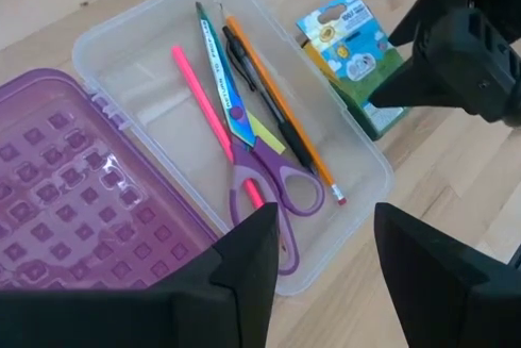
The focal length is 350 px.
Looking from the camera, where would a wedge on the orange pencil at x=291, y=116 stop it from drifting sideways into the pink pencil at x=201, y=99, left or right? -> Left
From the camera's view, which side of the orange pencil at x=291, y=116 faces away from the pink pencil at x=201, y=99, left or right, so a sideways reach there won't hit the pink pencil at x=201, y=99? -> Right
